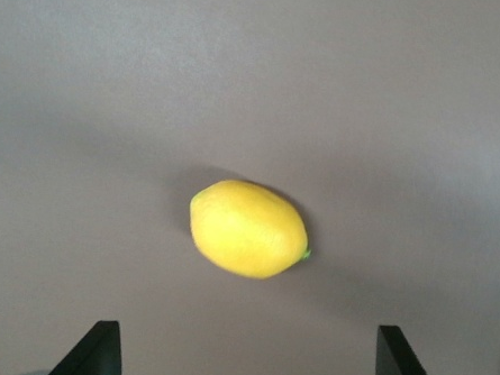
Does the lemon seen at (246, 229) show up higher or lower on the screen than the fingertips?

Higher.

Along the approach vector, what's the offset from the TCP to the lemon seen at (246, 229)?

5.0 inches.

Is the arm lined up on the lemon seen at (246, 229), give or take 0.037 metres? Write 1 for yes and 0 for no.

1

